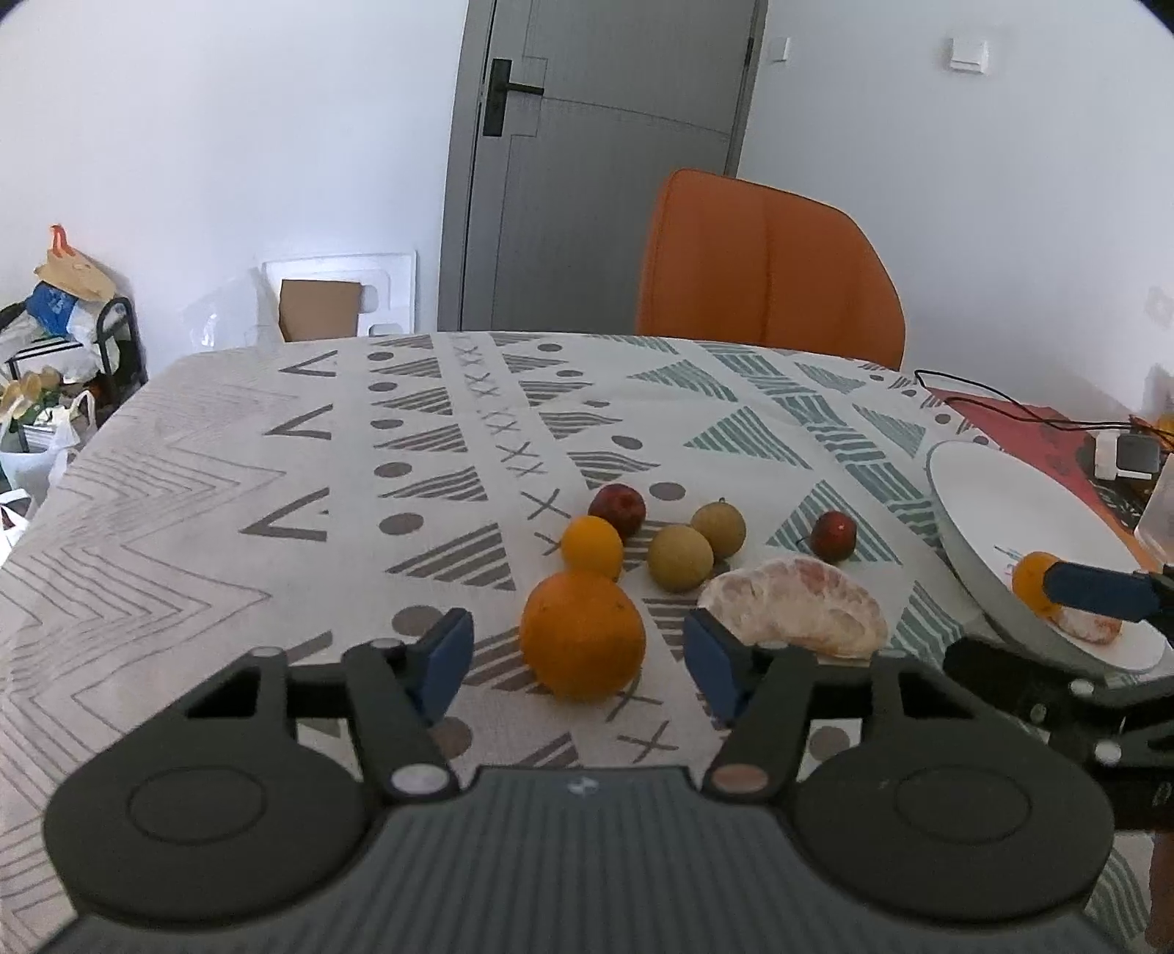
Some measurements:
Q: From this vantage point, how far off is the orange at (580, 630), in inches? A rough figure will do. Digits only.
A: 6
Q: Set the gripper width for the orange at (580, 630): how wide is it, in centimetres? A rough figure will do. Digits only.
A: 4
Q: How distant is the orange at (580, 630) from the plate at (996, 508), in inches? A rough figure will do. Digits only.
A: 12
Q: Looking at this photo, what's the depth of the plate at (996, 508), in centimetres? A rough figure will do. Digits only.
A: 29
